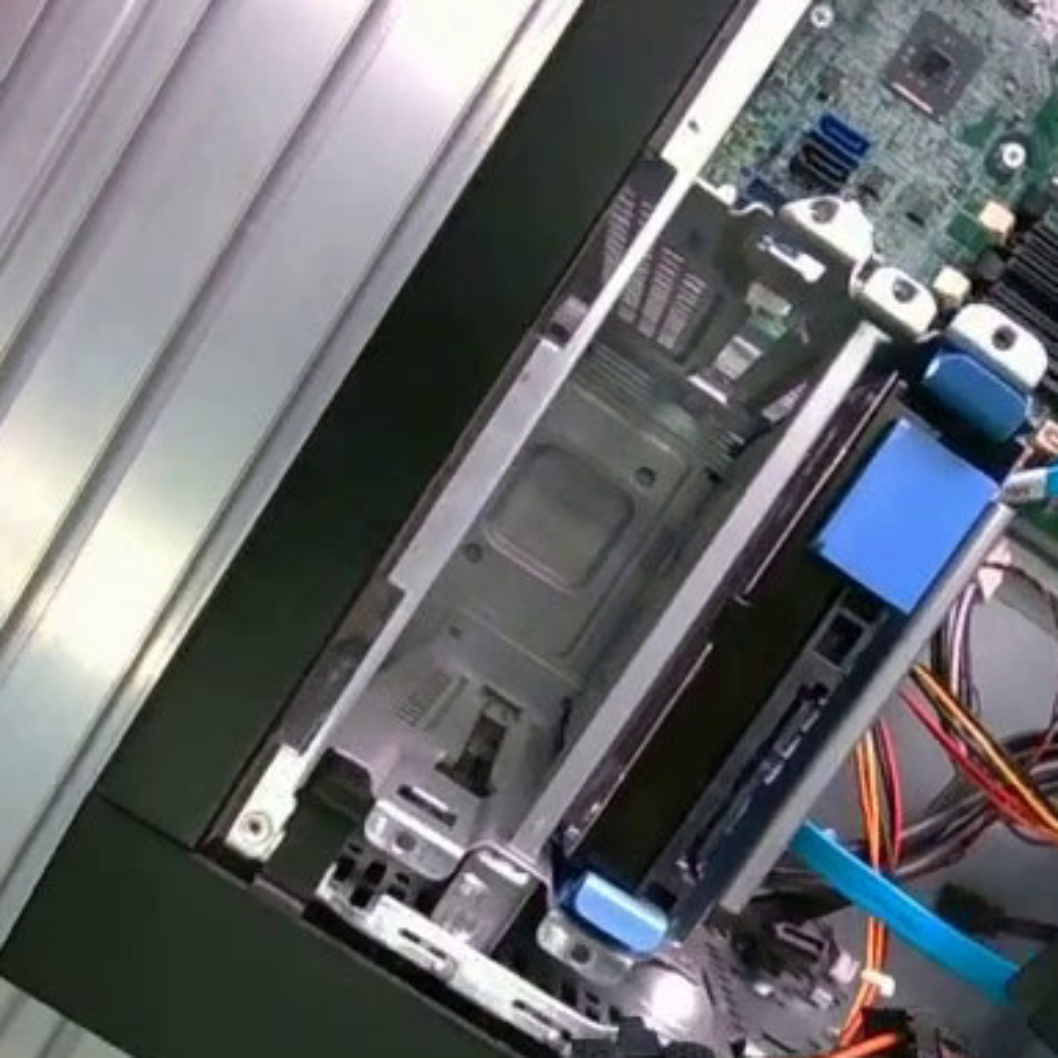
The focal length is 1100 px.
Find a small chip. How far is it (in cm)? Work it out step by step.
Position in the image: (932, 70)
Edge pixels: (905, 44), (965, 88)
Size in pixels = √((965 - 905)² + (88 - 44)²) = 74 px
Real size ≈ 2.1 cm
Depth = focal length × real size / size in pixels = 1100 × 2.1 / 74 = 31.2 cm
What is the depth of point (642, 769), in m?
0.19
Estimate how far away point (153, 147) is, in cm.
32.7
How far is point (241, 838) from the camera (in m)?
0.18
